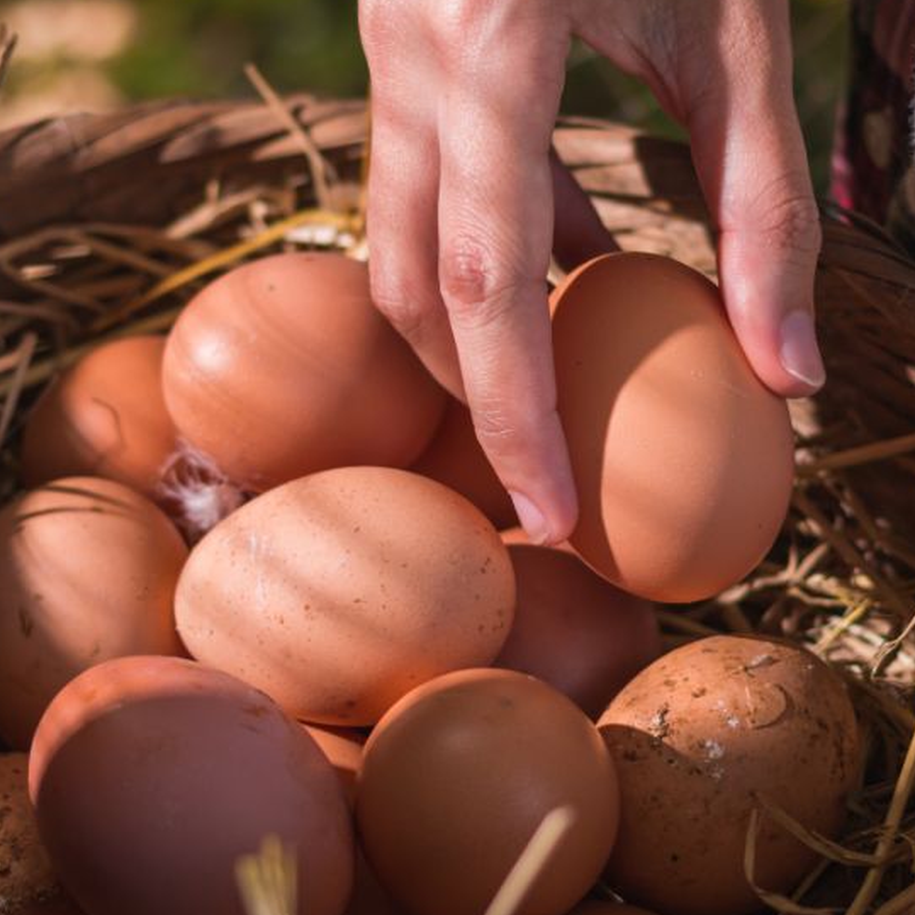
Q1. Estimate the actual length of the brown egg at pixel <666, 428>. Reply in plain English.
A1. End to end, the brown egg at pixel <666, 428> spans about 0.056m.

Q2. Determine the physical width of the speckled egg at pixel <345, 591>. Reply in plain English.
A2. The speckled egg at pixel <345, 591> is roughly 0.040m across.

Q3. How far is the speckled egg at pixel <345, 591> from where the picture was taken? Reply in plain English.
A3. The speckled egg at pixel <345, 591> has a depth from the camera of 0.368m.

